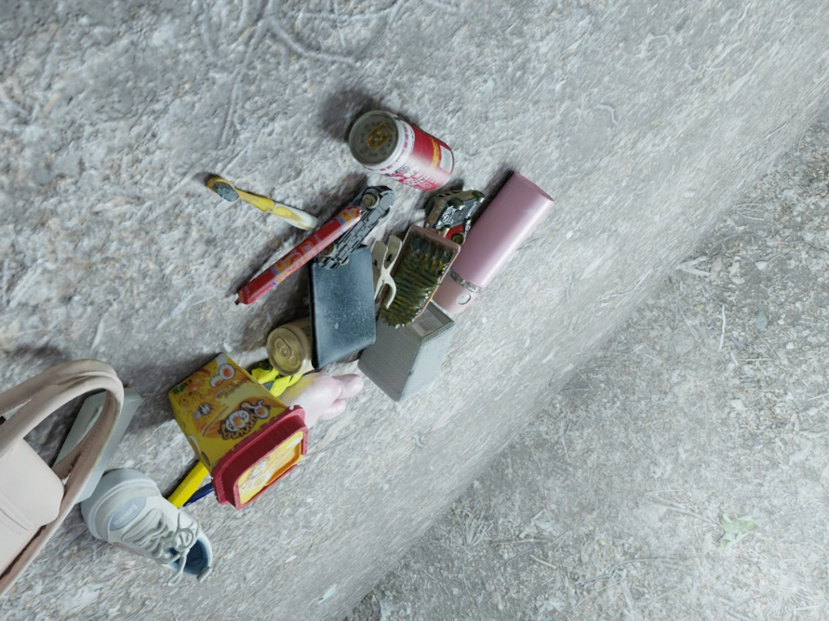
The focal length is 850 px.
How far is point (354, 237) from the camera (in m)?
0.84
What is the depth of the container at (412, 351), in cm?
116.0
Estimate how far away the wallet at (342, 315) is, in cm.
92.5
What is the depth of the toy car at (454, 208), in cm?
100.2
